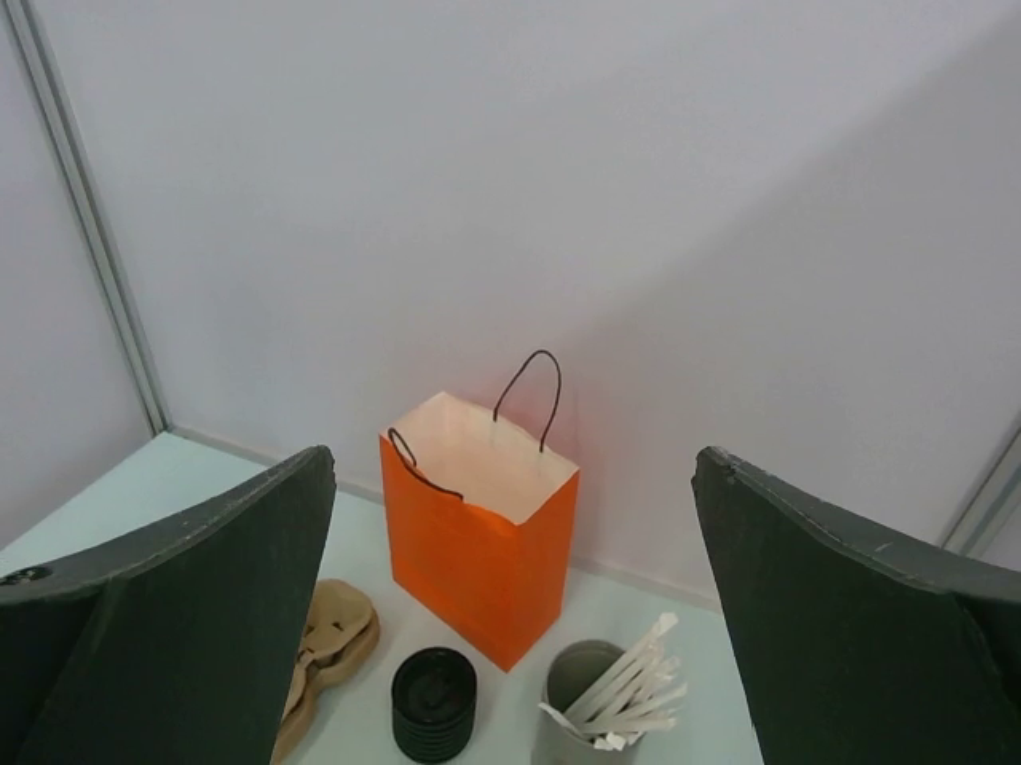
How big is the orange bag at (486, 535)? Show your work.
Physical size: about 32.3 cm
Edge pixels: (473, 406), (501, 669)
Size in the image = sqrt((501 - 473)^2 + (669 - 406)^2) = 264 px
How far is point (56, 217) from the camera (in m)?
0.863
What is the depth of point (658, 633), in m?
0.581
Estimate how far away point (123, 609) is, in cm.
7.1
